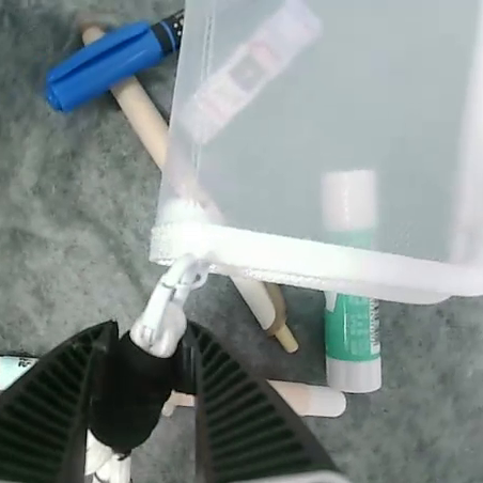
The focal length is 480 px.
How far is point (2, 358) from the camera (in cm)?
17.8
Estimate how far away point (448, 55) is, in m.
0.188
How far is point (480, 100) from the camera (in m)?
0.191
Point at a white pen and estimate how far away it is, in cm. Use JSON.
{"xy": [0, 372], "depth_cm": 17.5}
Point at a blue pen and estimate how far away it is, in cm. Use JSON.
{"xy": [112, 65], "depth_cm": 17.3}
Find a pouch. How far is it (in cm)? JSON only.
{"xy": [325, 118], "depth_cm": 18.4}
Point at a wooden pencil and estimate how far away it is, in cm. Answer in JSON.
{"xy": [144, 118], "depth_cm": 17.7}
